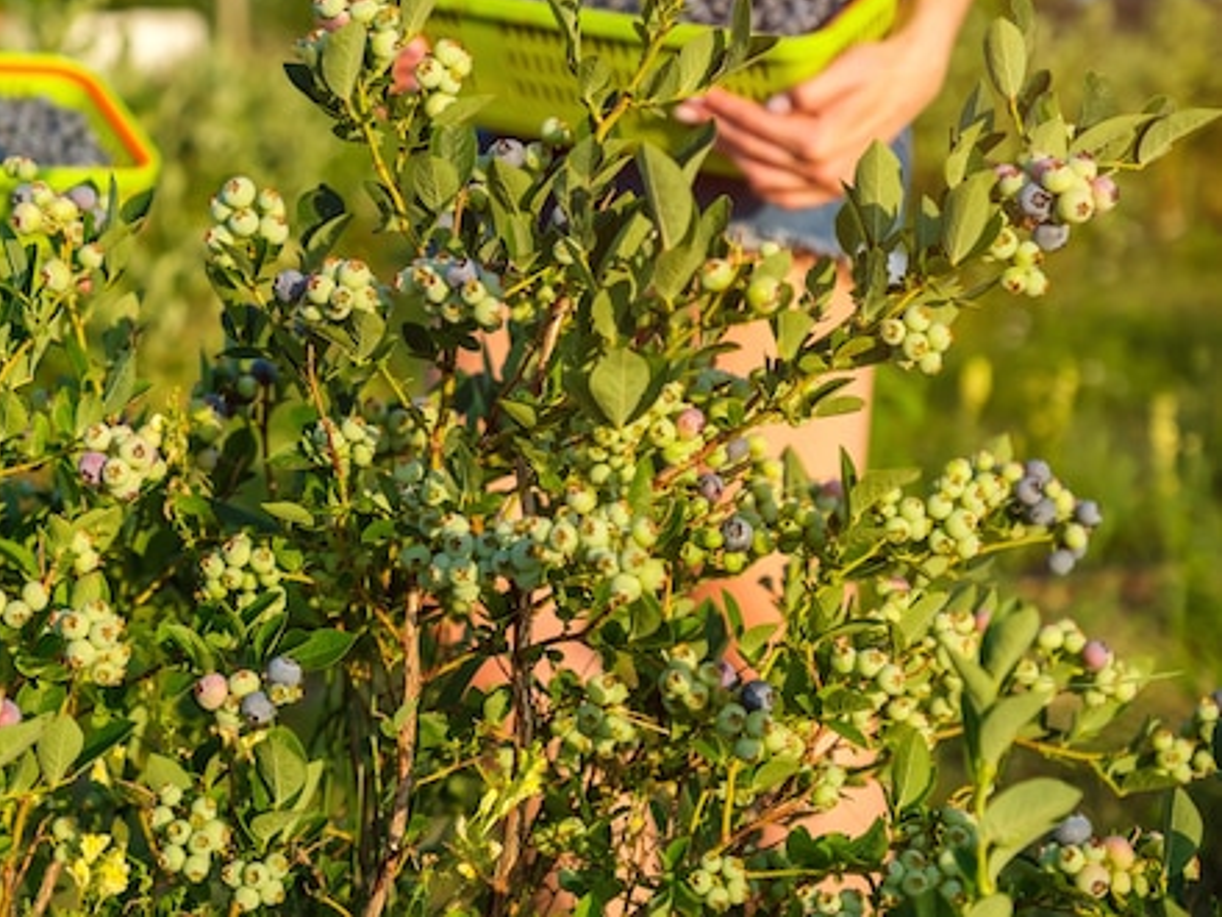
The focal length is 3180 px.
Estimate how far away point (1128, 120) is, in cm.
140.2
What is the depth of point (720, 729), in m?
1.389
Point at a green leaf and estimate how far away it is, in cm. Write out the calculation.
Location: (1026, 815)
Edges: (987, 846), (1073, 785)
Apparent span = sqrt((1073 - 987)^2 + (846 - 785)^2) = 105 px
Real span: about 4.2 cm
Depth = focal length * real span / apparent span = 3180 * 4.2 / 105 = 127.2 cm
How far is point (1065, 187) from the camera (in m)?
1.349
